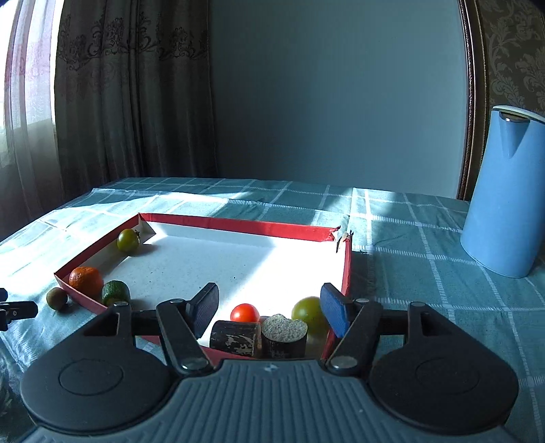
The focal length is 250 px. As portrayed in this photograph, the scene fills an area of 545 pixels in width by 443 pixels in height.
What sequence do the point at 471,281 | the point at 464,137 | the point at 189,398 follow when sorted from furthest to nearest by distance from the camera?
the point at 464,137
the point at 471,281
the point at 189,398

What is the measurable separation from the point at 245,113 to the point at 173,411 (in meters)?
1.311

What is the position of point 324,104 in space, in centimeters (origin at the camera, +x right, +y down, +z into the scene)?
(23.7, -52.4, 98.7)

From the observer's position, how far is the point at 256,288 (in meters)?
0.265

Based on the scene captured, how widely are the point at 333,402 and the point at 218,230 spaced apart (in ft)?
1.041

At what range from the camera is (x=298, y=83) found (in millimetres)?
1007

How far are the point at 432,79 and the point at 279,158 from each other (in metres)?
0.789

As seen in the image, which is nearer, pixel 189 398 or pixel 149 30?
pixel 189 398

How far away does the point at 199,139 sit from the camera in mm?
1298

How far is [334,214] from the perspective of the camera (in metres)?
0.425

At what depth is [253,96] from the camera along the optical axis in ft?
3.741

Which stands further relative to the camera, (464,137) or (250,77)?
(250,77)

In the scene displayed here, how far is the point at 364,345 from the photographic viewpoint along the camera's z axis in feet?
0.207

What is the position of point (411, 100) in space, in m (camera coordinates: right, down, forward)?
(0.545, -0.483, 0.782)

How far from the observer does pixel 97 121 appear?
2.612 ft

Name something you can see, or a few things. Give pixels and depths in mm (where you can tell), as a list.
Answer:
- red-walled box (238,225): 340 mm
- green tomato (127,240): 320 mm
- tall blue kettle (507,197)
- red cherry tomato (244,313): 206 mm

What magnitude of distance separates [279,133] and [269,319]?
1.091 metres

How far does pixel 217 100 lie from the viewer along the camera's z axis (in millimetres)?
1250
